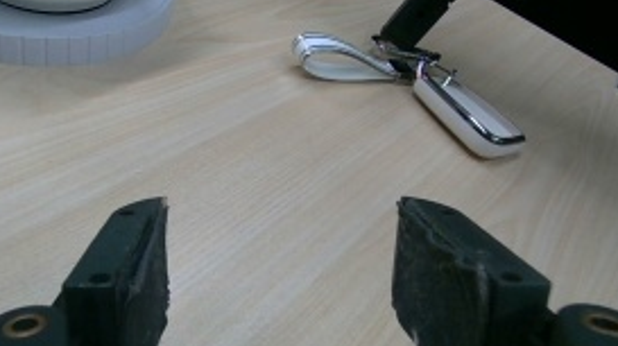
**Question:** Work out how long the key fob at pixel (490, 136) is. (Unit: mm) Reply in plain English.
**Answer:** Around 72 mm, longest side.

**Question:** What's the distance from my viewpoint to the key fob at pixel (490, 136)? (Unit: mm) Reply in plain English.
**Answer:** Its depth is about 275 mm.

